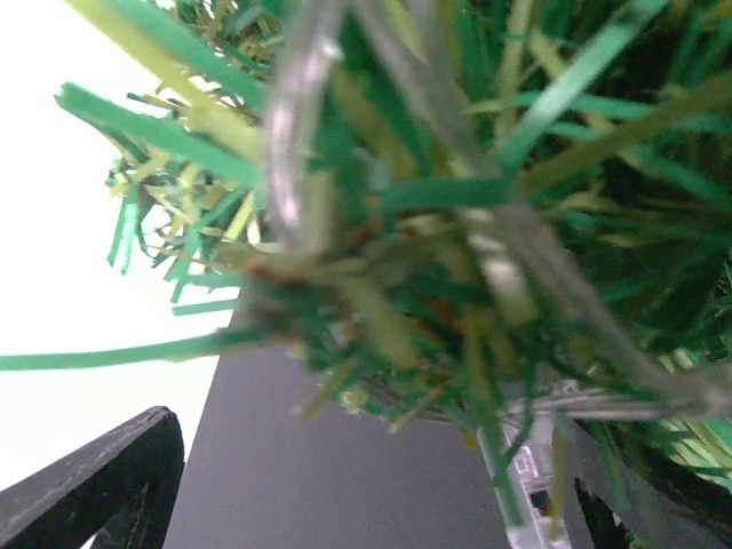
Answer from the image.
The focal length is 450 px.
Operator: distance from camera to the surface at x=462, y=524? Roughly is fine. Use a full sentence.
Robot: Relative to the camera, the surface at x=462, y=524 sits at a depth of 10 in.
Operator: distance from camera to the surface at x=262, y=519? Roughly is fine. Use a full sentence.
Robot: Relative to the camera, the surface at x=262, y=519 sits at a depth of 16 in.
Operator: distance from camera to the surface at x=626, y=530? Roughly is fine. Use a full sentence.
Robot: Relative to the camera, the surface at x=626, y=530 sits at a depth of 3 in.
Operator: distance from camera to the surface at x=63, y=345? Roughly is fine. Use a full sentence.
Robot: Relative to the camera, the surface at x=63, y=345 sits at a depth of 19 in.
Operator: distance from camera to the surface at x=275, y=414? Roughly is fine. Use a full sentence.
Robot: Relative to the camera, the surface at x=275, y=414 sits at a depth of 17 in.
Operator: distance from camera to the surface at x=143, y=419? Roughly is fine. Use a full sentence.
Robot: Relative to the camera, the surface at x=143, y=419 sits at a depth of 3 in.
